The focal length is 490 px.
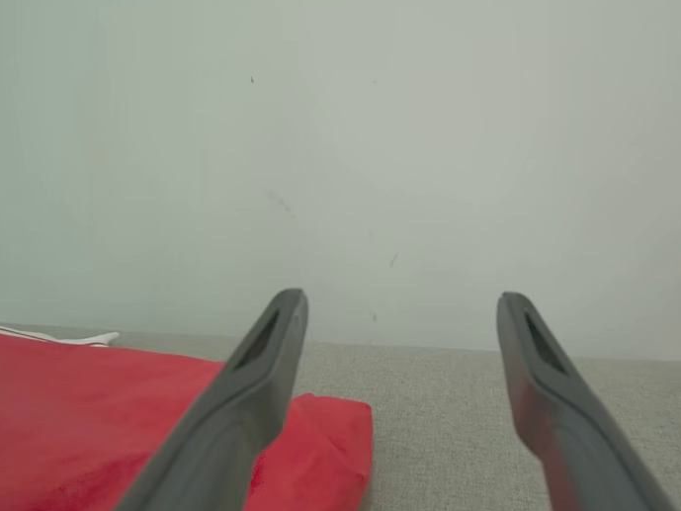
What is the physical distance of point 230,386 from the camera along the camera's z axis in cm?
8.4

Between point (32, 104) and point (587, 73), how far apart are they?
743 mm

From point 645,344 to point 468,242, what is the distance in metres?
0.29

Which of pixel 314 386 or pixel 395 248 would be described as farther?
pixel 395 248

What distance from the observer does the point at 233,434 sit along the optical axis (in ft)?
0.26

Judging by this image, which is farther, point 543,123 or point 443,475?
point 543,123

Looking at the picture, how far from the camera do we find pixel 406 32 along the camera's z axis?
22.44 inches

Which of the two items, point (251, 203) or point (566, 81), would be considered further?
point (251, 203)

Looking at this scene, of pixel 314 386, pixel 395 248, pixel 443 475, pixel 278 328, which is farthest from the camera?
pixel 395 248

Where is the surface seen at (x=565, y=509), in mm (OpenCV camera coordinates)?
(32, 36, 66)

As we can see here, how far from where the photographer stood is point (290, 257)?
28.11 inches

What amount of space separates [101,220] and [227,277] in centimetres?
20.4

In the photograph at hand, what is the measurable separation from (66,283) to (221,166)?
33.9cm

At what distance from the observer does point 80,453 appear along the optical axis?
0.23 metres

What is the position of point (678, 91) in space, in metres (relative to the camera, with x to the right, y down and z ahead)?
(0.397, -0.194, 0.517)

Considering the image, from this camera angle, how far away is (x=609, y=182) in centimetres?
57.2

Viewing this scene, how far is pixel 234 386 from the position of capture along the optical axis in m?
0.08

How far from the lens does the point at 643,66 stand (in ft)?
1.70

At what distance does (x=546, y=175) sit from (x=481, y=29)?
196 mm

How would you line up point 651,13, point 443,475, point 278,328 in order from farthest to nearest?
point 651,13
point 443,475
point 278,328

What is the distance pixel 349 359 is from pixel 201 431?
1.175 feet

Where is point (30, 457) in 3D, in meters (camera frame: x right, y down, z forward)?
(-0.133, 0.087, 0.228)

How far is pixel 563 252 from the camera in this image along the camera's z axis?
0.62 metres
